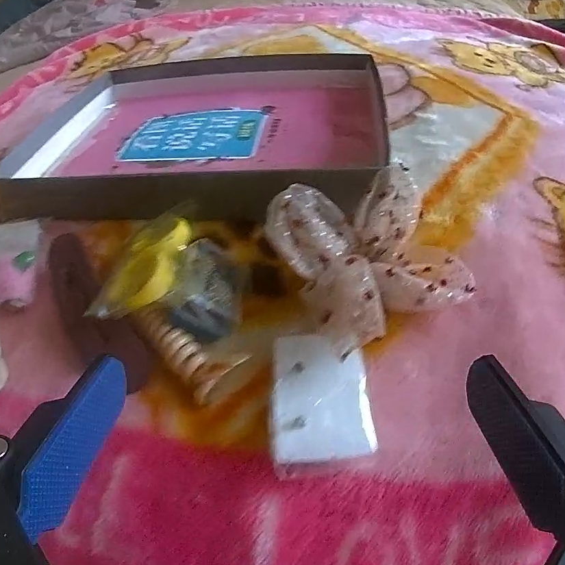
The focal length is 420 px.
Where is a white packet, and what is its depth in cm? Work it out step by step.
Location: (320, 412)
Edge pixels: (269, 403), (365, 392)
Size in the image = √((365 − 269)² + (403 − 392)²) = 97 px
Real size ≈ 4.1 cm
Distance from the camera = focal length × real size / size in the image = 420 × 4.1 / 97 = 17.8 cm
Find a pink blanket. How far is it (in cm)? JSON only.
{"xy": [369, 559], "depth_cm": 12.9}
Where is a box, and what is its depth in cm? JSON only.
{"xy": [194, 192], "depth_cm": 24.8}
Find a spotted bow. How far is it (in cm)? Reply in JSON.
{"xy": [356, 272], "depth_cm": 18.5}
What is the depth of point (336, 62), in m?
0.401
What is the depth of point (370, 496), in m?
0.147
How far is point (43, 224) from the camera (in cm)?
27.7
